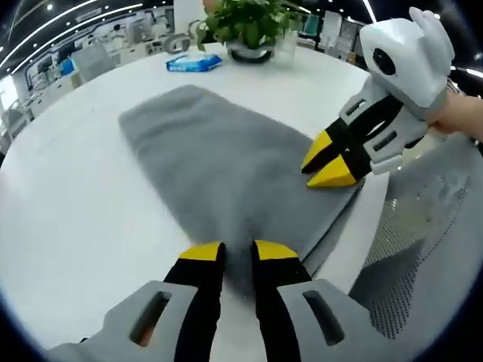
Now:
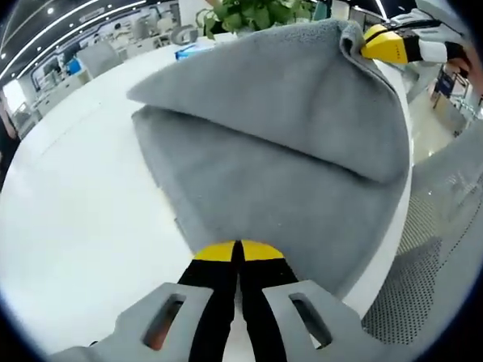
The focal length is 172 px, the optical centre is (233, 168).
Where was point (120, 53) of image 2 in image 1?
[113, 56]
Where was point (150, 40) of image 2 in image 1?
[143, 45]
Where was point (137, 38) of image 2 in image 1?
[130, 42]
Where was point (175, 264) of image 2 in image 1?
[160, 260]
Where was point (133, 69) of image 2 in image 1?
[125, 76]
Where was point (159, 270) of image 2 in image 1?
[146, 266]
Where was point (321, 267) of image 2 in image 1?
hidden
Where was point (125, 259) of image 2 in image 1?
[116, 256]
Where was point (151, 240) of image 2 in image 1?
[139, 239]
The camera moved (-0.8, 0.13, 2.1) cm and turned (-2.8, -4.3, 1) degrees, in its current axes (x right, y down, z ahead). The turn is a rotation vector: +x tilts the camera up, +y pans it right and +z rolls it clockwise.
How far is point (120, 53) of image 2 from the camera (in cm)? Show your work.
In image 1: (113, 56)
Lens distortion: too large to triangulate
Depth by eye ≈ 154.5 cm
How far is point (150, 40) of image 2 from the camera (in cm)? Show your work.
In image 1: (143, 45)
Lens distortion: too large to triangulate
Depth by eye ≈ 167.3 cm
